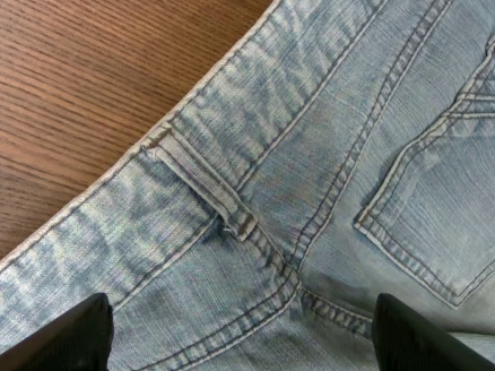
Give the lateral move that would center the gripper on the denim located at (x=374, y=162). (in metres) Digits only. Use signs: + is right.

+0.070

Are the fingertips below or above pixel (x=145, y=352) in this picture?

above

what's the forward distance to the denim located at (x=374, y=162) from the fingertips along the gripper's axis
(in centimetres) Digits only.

11.1

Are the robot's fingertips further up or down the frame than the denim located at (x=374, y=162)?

down

